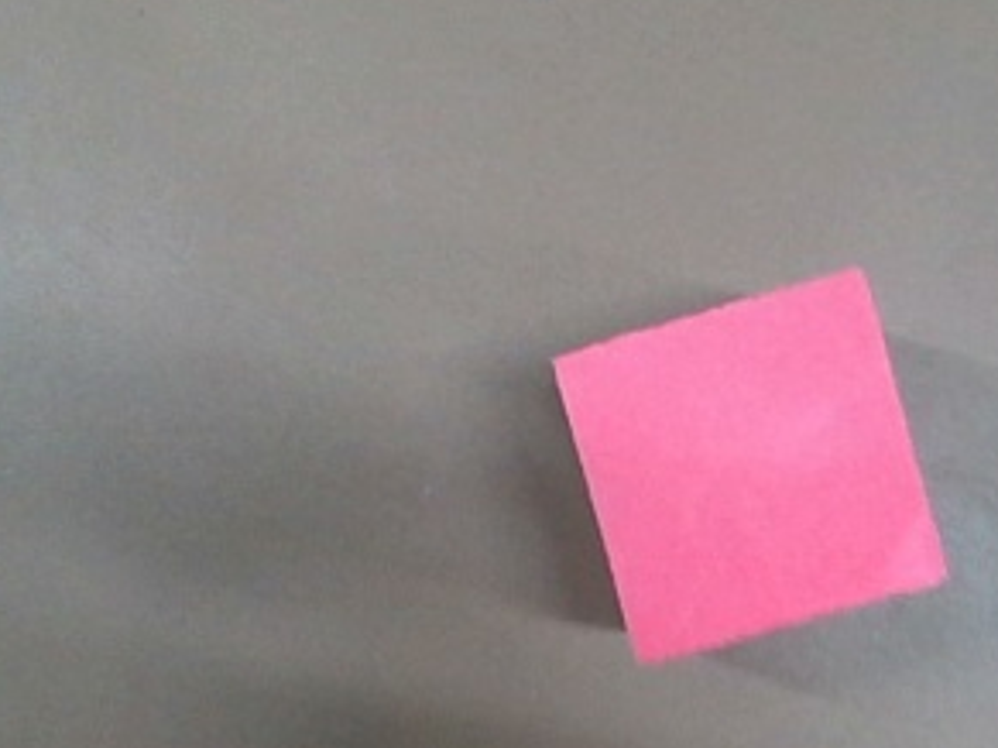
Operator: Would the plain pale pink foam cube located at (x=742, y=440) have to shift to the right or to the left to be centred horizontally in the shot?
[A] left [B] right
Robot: [A] left
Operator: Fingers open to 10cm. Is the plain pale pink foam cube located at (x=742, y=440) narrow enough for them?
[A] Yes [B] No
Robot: [A] Yes
